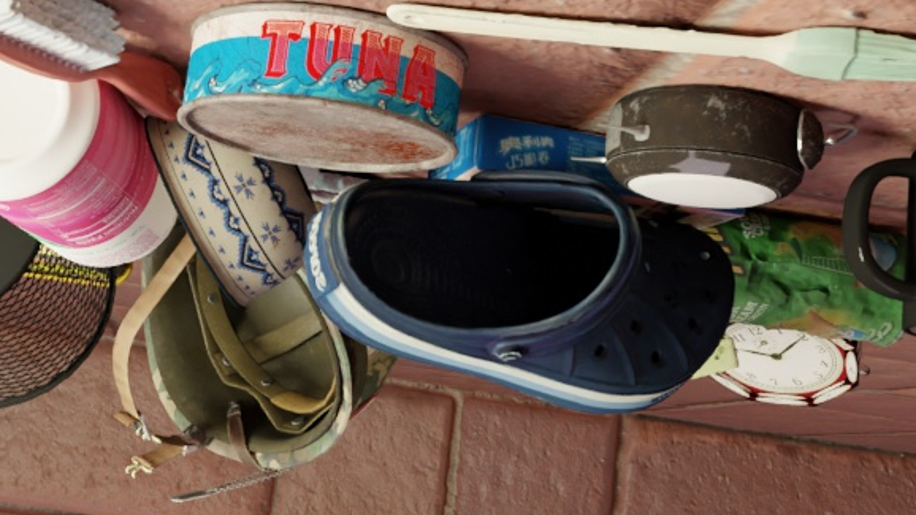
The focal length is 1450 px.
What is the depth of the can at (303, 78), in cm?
67.2
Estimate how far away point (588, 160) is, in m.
0.784
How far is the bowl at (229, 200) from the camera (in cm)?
77.4
